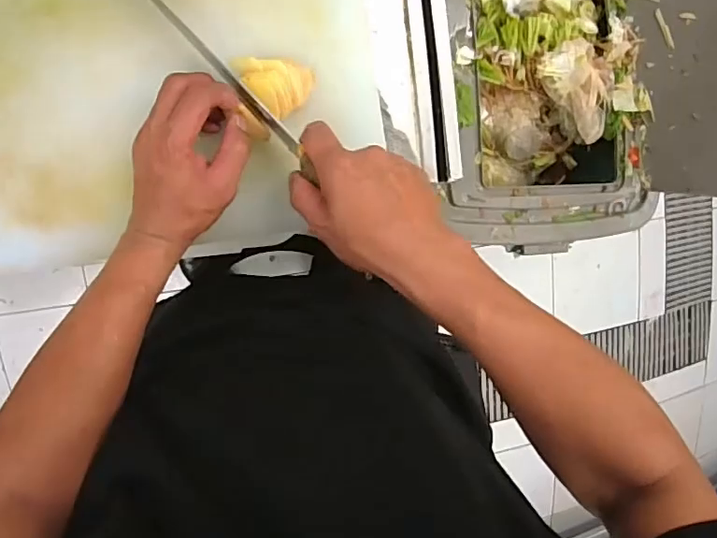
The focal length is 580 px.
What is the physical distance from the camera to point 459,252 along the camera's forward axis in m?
0.373

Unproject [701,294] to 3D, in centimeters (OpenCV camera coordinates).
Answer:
(114.4, 9.8, 166.8)

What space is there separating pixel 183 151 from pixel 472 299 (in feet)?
0.733

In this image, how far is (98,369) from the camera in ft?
1.173

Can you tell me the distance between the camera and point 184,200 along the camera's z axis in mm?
399

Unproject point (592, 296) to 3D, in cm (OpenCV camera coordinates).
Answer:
(67.1, 8.4, 154.9)

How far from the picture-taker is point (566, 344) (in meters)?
0.350

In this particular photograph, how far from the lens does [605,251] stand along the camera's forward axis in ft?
5.036

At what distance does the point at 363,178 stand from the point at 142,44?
0.719 feet

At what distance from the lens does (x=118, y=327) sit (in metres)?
0.377

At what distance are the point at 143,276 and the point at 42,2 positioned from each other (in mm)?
262

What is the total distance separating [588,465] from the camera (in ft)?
1.062

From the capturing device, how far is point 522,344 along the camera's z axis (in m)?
0.346

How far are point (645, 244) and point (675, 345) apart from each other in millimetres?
404

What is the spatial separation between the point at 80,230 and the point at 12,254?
0.249 feet

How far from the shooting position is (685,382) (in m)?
1.728

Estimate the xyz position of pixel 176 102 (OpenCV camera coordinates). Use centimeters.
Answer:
(-12.8, -11.7, 38.1)
